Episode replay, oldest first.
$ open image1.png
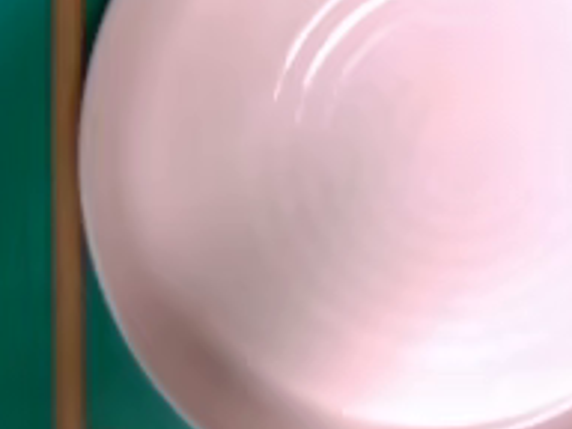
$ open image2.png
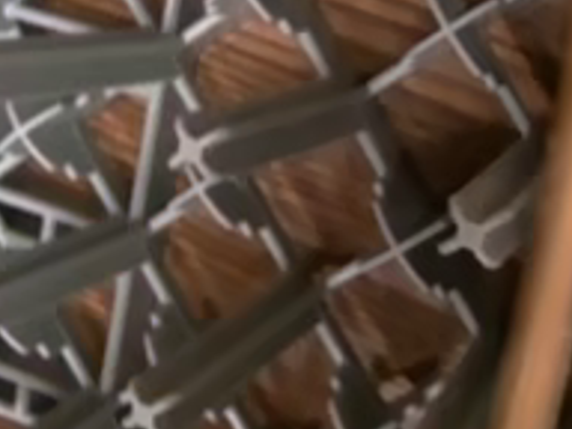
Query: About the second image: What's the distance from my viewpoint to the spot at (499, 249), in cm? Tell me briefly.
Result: Estimated at 15.8 cm.
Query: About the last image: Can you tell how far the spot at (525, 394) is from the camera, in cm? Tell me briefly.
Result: Roughly 22.6 cm.
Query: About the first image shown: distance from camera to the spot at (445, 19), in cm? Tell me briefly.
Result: I'd estimate 23.9 cm.
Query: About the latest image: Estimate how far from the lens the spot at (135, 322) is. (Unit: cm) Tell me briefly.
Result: The depth is 28.3 cm.
